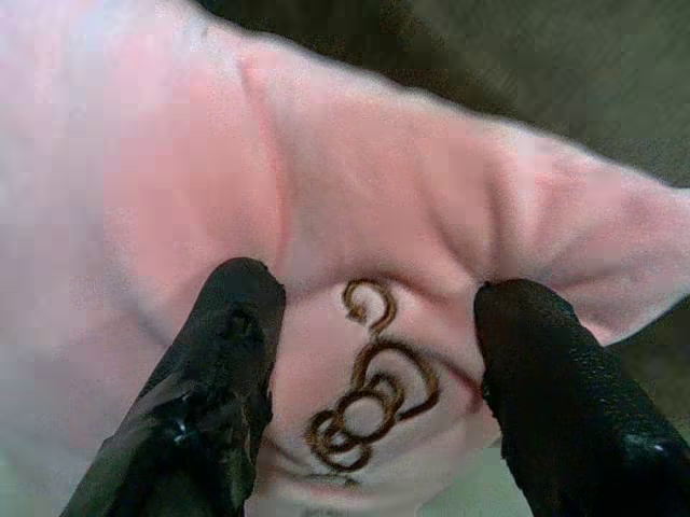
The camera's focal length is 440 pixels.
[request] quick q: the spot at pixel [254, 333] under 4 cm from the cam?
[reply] Nope.
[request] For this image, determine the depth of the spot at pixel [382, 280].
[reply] Roughly 9.6 cm.
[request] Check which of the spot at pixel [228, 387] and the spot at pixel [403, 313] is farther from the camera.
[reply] The spot at pixel [403, 313].
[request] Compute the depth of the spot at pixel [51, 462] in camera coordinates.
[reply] Roughly 12.4 cm.
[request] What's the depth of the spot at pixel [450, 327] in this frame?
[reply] Roughly 9.4 cm.
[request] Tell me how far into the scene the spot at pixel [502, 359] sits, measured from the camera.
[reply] Roughly 8.7 cm.
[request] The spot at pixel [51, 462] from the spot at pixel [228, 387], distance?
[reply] Roughly 9.9 cm.
